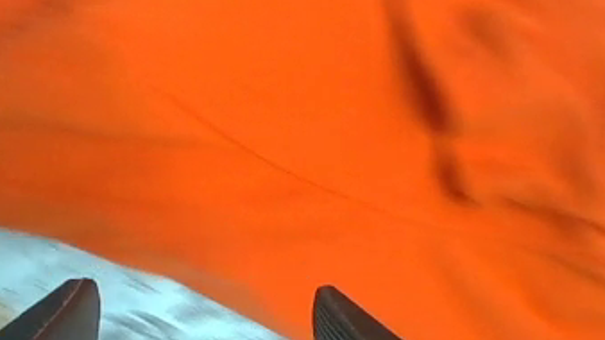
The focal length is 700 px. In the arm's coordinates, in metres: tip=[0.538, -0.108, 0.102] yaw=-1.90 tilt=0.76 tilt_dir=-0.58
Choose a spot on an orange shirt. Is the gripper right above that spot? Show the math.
Orange shirt: pixel (432, 47)
Going straight down, the gripper lands at: (142, 232)
Gap right in the image ≈ 0.099 m
Gap up in the image ≈ 0.061 m
Image right, in the arm's axes = (cos(yaw), sin(yaw)) = (cos(-1.90), sin(-1.90)) = (-0.323, -0.946)
Image up, in the arm's axes = (-sin(yaw), cos(yaw)) = (0.946, -0.323)
Move = gap right × image right + gap up × image up = 0.099 × (-0.323, -0.946) + 0.061 × (0.946, -0.323) = (0.026, -0.113) m
New position = tip + move = (0.538, -0.108) + (0.026, -0.113) = (0.564, -0.221) m
Length of the move = √(0.026² + (-0.113)²) = 0.116 m
Lined up (within 0.02 m)? 0.116 ≥ 0.02, so no
